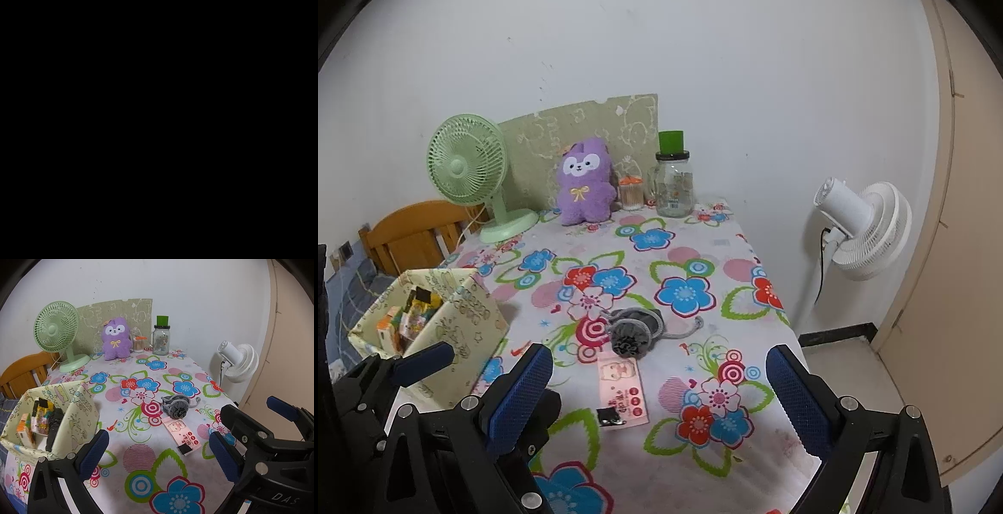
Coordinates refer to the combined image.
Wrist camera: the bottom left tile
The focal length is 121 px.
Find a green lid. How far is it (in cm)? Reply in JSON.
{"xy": [162, 321], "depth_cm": 44.6}
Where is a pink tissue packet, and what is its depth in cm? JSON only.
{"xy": [182, 434], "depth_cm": 21.5}
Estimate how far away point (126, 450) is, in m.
0.20
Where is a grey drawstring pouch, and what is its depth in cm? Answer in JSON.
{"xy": [177, 405], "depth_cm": 23.4}
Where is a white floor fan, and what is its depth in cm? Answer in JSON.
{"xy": [238, 361], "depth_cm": 59.9}
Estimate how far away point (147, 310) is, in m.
0.51
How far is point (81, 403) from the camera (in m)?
0.17
